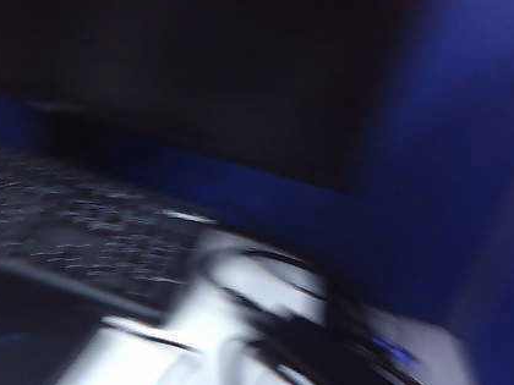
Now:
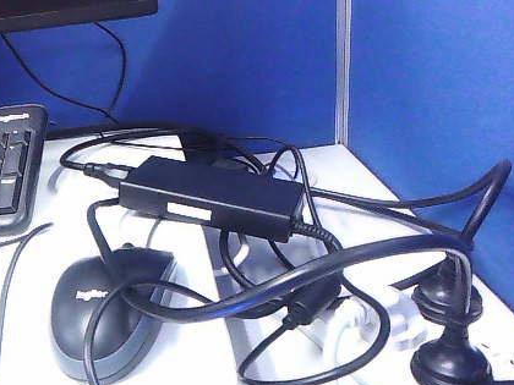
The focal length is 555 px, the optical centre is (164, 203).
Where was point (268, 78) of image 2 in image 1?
[411, 252]
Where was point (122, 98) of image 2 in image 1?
[273, 216]
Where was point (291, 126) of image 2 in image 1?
[414, 299]
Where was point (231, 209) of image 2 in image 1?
out of view
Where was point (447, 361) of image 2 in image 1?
out of view
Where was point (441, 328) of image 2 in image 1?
out of view
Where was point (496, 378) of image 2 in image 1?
out of view
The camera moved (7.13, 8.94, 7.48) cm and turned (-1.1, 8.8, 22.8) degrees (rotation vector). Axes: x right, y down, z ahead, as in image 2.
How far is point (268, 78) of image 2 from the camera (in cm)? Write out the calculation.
Match in image 1: (411, 252)
Lens distortion: small
With the camera's turn undone = (411, 252) rotated by (1.1, -8.8, -22.8) degrees = (314, 161)
Disparity in y = 161 − 78 = 83 px
Pixels from centre = 161 − 203 = -42 px
Depth = (focal length × move down − pixels from centre × move ahead) / disparity = (555 × 8.94 − (-42) × 7.48) / 83 = (4961.7 − (-314.16)) / 83 = 5275.86 / 83 = 63.6 cm
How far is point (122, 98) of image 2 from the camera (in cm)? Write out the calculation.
Match in image 1: (273, 216)
Lens distortion: small
With the camera's turn undone = (273, 216) rotated by (1.1, -8.8, -22.8) degrees = (183, 180)
Disparity in y = 180 − 98 = 82 px
Pixels from centre = 180 − 203 = -23 px
Depth = (focal length × move down − pixels from centre × move ahead) / disparity = (555 × 8.94 − (-23) × 7.48) / 82 = (4961.7 − (-172.04)) / 82 = 5133.74 / 82 = 62.6 cm
